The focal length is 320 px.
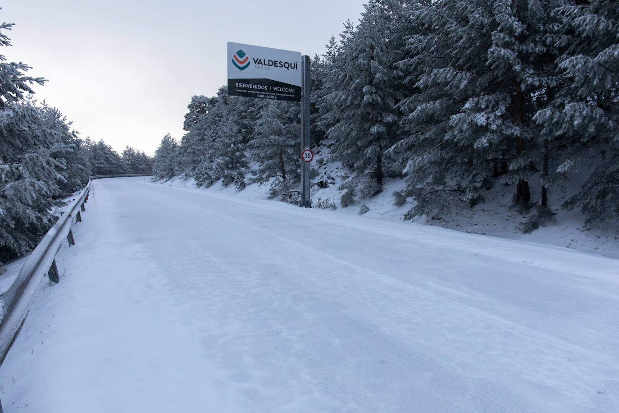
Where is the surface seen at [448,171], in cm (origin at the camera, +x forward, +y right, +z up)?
(1175, 503, 127)

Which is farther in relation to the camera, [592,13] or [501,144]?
[501,144]

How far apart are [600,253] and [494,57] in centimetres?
596

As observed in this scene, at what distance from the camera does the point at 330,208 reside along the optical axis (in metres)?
17.7

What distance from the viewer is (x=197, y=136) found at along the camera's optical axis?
157 feet

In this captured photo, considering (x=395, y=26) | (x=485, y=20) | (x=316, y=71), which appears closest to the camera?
(x=485, y=20)

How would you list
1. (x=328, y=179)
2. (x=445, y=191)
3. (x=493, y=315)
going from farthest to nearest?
(x=328, y=179)
(x=445, y=191)
(x=493, y=315)

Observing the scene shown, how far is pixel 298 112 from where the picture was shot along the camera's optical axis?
27.9 meters

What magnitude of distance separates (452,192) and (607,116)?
5.03 metres

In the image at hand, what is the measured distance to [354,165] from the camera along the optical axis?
1741 cm

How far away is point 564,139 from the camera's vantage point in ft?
33.5

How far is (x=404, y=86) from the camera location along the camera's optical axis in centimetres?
1808

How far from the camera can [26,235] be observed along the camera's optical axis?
10977 millimetres

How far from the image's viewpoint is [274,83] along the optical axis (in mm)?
14141

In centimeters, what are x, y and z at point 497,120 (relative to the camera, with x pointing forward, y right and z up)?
(941, 547, 250)

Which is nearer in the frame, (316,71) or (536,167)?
(536,167)

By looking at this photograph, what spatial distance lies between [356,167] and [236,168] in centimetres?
1880

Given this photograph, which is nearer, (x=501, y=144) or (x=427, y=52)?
(x=501, y=144)

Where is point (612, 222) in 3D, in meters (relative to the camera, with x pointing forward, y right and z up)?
(8.91, 8.35, -0.45)

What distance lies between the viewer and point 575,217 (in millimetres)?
9633

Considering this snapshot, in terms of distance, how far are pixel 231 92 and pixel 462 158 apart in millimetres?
9580

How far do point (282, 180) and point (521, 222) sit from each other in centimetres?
1671

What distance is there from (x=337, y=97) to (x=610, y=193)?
470 inches
